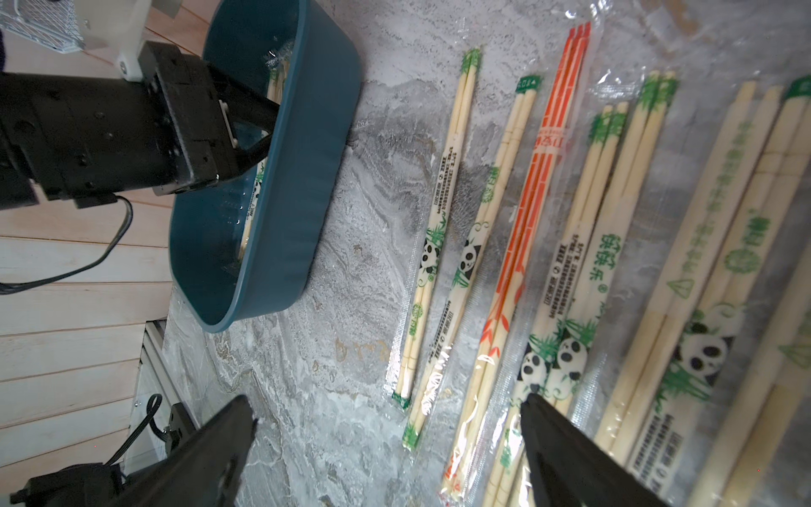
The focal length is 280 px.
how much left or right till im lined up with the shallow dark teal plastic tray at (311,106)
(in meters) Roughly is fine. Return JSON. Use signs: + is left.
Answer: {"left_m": 0.05}
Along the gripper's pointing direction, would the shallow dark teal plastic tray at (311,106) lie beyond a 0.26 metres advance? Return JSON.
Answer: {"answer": false}
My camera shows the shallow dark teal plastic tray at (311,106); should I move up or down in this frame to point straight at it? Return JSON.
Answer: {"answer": "up"}
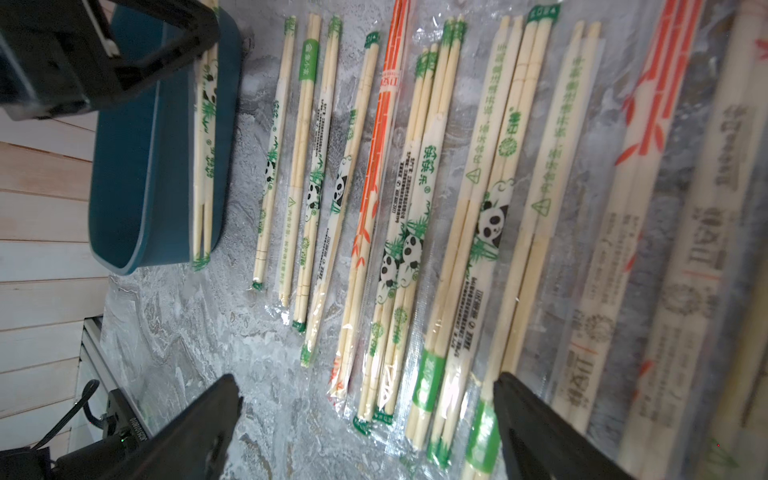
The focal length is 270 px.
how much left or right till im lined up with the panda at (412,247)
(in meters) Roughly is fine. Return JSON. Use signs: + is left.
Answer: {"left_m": -0.02}
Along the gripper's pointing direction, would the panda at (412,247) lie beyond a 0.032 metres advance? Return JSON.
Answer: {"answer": true}
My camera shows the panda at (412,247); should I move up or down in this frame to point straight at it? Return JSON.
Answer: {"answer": "up"}
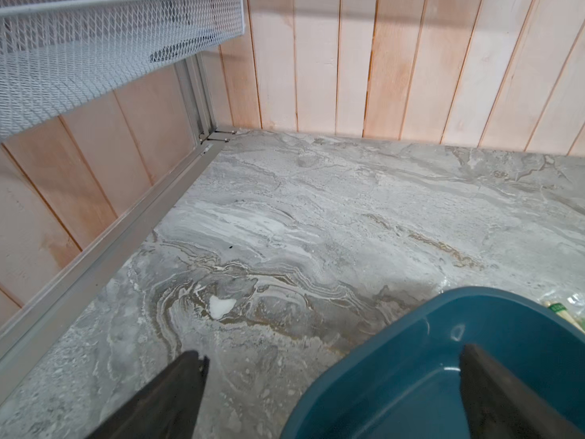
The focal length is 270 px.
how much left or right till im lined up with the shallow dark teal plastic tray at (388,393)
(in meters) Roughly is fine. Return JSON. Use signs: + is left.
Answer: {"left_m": -0.03}
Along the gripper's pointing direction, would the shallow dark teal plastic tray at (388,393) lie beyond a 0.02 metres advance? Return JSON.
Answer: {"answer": true}
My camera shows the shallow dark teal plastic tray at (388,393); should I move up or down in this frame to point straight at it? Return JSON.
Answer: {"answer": "down"}
